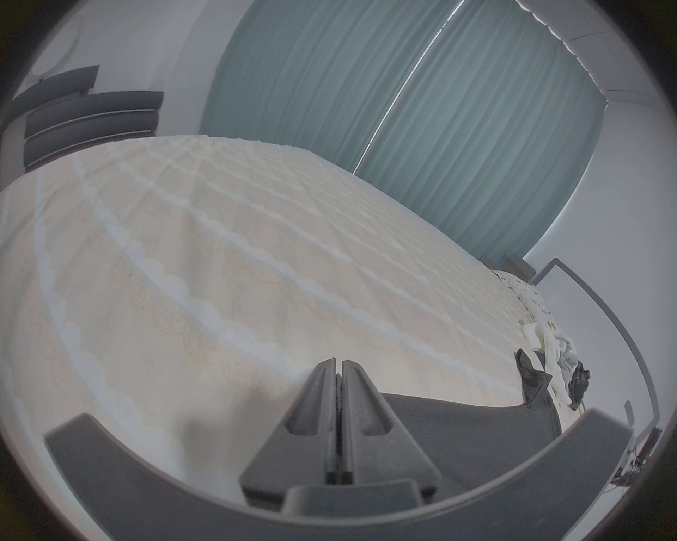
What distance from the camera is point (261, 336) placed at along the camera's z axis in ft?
0.366

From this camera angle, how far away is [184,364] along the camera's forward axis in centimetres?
7.5

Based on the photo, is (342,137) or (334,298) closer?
(334,298)

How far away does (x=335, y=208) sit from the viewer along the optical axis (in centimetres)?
36.2

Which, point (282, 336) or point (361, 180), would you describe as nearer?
point (282, 336)

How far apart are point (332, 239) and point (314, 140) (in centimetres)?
144.5

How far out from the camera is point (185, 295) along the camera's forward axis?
102 millimetres

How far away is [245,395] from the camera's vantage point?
0.082m

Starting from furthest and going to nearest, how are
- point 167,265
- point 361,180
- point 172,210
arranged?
point 361,180 > point 172,210 > point 167,265

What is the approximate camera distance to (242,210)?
0.206m

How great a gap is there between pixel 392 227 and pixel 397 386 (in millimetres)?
407

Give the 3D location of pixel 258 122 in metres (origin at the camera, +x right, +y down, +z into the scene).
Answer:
(-0.692, -1.326, 1.268)

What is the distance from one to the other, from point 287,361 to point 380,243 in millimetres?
273

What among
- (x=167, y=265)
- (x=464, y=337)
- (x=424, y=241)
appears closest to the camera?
(x=167, y=265)

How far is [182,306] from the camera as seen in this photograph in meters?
0.096

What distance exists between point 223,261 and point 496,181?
1.790 m

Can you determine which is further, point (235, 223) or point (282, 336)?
point (235, 223)

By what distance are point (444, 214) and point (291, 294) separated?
1.571 m

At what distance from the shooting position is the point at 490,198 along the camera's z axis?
115.2 centimetres

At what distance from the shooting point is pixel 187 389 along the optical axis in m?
0.067

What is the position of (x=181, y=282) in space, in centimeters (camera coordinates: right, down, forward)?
(-11.1, 0.8, 10.6)

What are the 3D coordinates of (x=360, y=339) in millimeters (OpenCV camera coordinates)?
(20, 57, 149)

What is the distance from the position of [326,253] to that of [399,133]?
1.408 m
